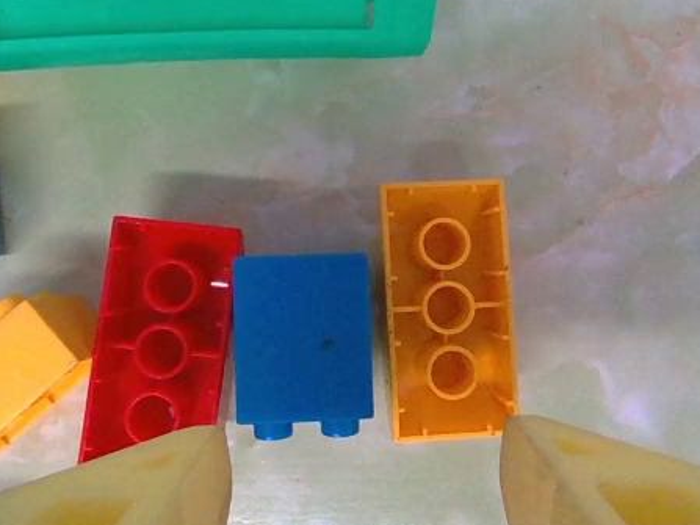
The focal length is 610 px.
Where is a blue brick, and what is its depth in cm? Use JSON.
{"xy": [303, 307], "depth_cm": 14.2}
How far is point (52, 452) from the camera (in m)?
0.166
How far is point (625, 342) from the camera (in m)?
0.177
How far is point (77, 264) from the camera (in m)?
0.171
